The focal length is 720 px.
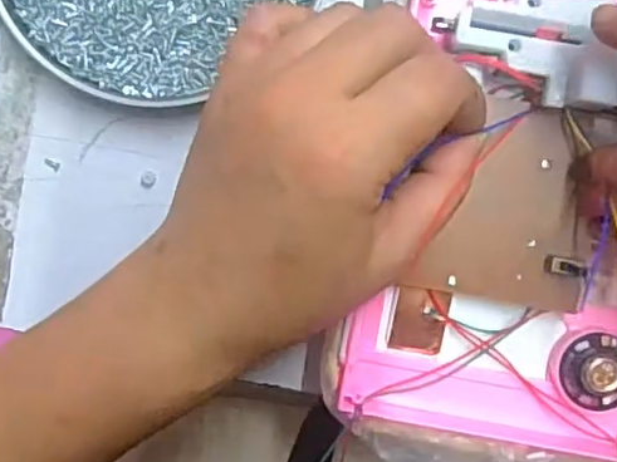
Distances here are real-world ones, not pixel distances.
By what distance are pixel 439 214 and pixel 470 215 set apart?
0.032 metres

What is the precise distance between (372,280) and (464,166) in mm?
51

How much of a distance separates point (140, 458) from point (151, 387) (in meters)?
0.184

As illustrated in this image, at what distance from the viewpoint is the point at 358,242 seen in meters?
0.216

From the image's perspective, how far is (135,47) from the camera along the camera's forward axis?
0.931 feet

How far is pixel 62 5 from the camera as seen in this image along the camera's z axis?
0.906 ft

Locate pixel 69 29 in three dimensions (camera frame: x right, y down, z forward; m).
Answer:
(-0.093, -0.079, 0.277)

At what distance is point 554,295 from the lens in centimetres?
26.1

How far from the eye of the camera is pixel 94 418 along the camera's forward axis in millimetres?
239

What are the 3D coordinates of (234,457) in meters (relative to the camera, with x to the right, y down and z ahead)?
(-0.039, 0.116, 0.381)

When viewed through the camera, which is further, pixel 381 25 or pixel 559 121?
pixel 559 121

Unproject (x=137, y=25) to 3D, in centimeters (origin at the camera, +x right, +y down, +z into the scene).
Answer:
(-6.8, -8.2, 28.3)

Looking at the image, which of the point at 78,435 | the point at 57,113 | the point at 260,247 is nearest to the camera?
the point at 260,247

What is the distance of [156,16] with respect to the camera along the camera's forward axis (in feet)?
0.935

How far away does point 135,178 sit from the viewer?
30.2 centimetres

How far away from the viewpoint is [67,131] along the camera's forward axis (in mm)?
301

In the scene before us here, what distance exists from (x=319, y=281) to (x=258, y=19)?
9.2 cm

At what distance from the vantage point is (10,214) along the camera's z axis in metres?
0.305

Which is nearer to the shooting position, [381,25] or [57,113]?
[381,25]

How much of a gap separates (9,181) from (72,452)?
0.122m

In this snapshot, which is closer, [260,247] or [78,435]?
[260,247]

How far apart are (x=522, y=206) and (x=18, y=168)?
0.204 m

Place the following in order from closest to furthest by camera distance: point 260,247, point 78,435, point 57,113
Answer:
point 260,247 < point 78,435 < point 57,113
